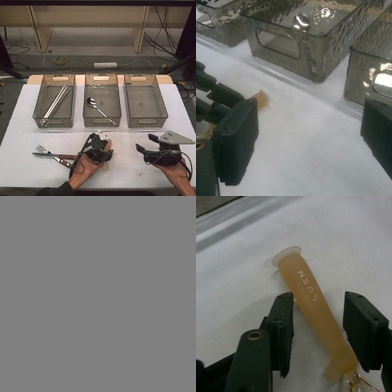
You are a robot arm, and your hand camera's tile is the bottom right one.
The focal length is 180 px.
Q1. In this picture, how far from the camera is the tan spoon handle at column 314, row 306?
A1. 10.3 centimeters

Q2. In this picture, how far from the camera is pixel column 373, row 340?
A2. 6.7 centimeters

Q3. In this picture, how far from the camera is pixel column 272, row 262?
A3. 12.3 centimeters

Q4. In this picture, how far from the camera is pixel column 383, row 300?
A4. 11.9 centimeters

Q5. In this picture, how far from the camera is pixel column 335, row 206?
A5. 14.7 centimeters

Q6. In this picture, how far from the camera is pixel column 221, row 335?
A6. 10.7 centimeters

